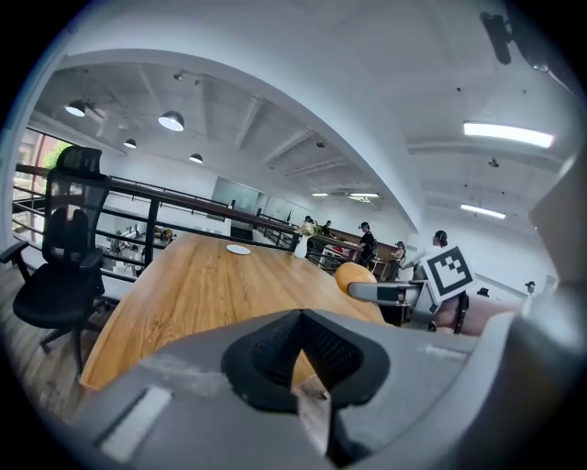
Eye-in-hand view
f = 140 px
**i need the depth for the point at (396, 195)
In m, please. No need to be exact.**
2.3

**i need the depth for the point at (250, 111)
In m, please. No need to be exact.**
2.9

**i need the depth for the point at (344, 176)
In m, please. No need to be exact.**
4.8

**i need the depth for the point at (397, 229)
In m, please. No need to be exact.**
4.5

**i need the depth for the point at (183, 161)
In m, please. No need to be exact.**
4.3

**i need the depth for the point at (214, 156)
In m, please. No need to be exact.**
4.8

